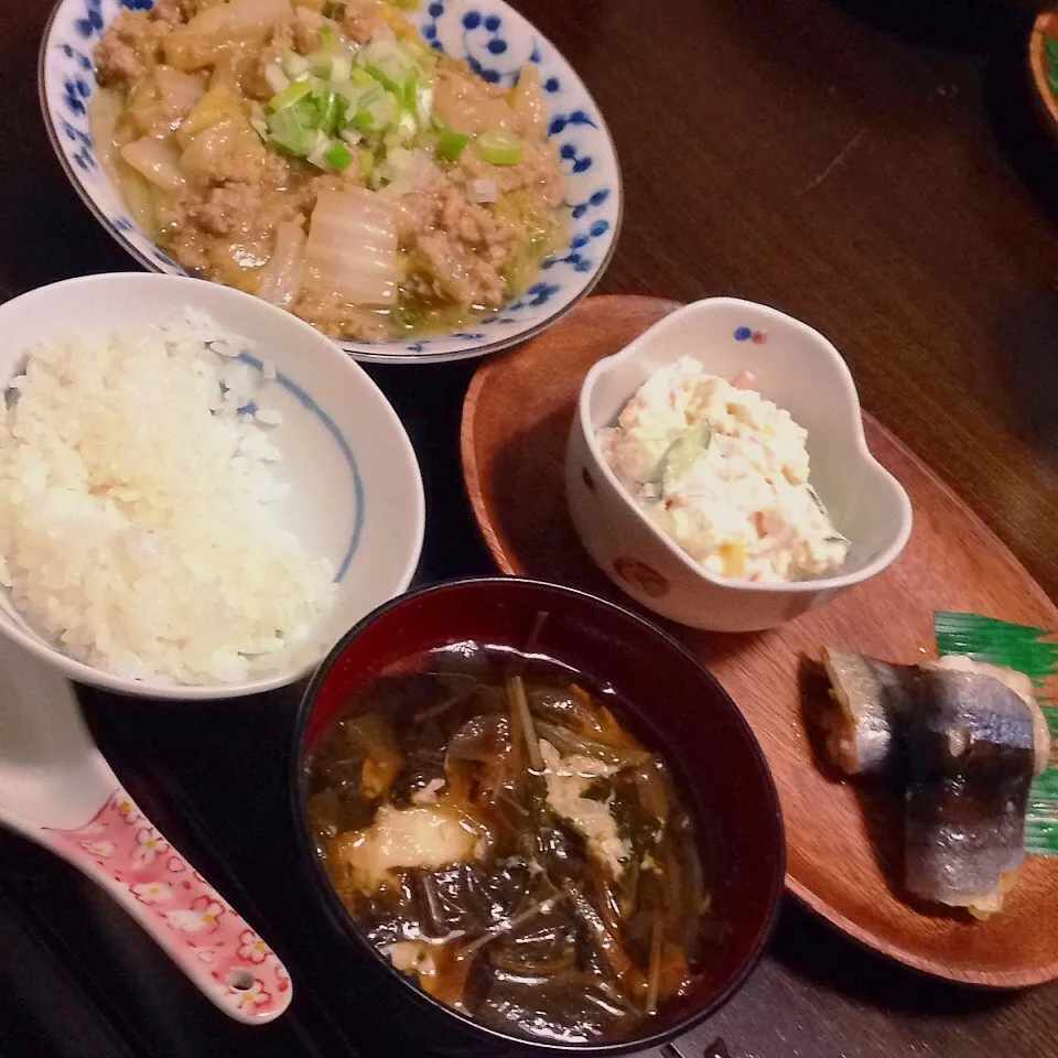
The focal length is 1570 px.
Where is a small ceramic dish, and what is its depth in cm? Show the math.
Location: (777, 380)
Endpoints: (575, 522), (860, 423)
Size in pixels = √((860 - 575)² + (522 - 423)²) = 302 px
Real size ≈ 7.6 cm
Depth = focal length × real size / size in pixels = 1570 × 7.6 / 302 = 39.5 cm
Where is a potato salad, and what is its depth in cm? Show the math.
Location: (724, 475)
Endpoints: (636, 393), (826, 572)
Size in pixels = √((826 - 636)² + (572 - 393)²) = 261 px
Real size ≈ 6.4 cm
Depth = focal length × real size / size in pixels = 1570 × 6.4 / 261 = 38.5 cm
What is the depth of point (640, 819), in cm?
33.7
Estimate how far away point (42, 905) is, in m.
0.309
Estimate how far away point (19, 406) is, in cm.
34.6
